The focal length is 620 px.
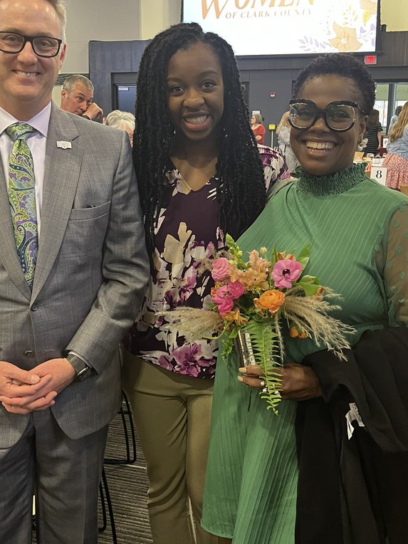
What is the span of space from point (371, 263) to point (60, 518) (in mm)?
1131

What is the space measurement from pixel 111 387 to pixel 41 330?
0.30 meters

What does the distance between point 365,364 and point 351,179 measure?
0.44 meters

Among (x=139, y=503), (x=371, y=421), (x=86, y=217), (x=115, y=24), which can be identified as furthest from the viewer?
(x=115, y=24)

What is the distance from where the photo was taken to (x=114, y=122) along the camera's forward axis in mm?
5529

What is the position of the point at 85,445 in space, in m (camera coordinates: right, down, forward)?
(-0.33, 0.48, 1.75)

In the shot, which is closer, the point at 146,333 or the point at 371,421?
the point at 371,421

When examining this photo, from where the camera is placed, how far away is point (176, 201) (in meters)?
1.79

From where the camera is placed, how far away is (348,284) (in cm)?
142

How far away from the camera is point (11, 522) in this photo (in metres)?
1.73

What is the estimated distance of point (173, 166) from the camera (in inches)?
71.7

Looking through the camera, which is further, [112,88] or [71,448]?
[112,88]

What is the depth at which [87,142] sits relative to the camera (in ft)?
5.43

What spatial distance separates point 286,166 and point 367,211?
0.59 metres

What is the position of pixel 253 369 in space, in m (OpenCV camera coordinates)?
(0.11, 0.21, 1.36)

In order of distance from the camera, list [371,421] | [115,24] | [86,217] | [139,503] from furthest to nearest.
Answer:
[115,24]
[139,503]
[86,217]
[371,421]

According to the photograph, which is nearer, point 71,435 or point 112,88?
point 71,435

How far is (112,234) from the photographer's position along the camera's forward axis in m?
1.68

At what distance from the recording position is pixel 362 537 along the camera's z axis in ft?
4.56

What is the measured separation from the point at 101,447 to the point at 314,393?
2.36 ft

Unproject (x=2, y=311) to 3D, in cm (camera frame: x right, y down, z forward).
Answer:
(-51, 10, 155)

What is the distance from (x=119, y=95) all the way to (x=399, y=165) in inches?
317

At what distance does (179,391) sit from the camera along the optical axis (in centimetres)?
183
